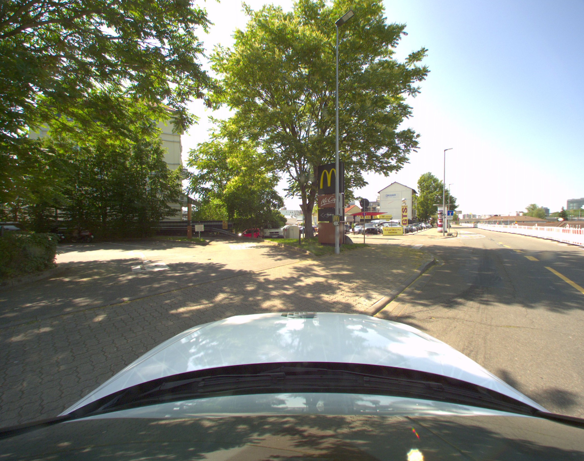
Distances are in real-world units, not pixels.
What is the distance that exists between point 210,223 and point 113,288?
61.5 feet

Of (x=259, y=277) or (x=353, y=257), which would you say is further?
(x=353, y=257)

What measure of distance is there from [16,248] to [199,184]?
16.0 m

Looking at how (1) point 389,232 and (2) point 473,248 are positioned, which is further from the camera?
(1) point 389,232

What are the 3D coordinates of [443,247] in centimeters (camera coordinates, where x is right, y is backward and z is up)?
(911, -1349, -113)

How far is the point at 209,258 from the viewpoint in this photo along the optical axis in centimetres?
877

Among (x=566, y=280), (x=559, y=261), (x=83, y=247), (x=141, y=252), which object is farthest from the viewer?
(x=83, y=247)

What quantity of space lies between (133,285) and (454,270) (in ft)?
29.9

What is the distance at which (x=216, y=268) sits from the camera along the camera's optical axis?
6635 millimetres

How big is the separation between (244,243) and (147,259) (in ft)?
21.4

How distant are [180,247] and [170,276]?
810 cm

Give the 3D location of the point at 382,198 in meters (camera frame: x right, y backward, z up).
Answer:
(29.64, -75.40, 10.59)

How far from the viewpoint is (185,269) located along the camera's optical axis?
655 centimetres

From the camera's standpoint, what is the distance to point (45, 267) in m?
6.07

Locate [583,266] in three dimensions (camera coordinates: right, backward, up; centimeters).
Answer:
(946, -720, -121)

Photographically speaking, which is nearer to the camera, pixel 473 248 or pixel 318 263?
pixel 318 263

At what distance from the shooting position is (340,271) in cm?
638

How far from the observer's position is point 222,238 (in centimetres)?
1909

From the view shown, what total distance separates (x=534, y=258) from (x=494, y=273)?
4299 mm

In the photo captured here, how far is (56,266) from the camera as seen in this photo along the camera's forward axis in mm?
6454

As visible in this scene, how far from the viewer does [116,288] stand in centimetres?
451

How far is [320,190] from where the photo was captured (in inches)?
468

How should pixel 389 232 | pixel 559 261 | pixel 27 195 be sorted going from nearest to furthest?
pixel 27 195 < pixel 559 261 < pixel 389 232
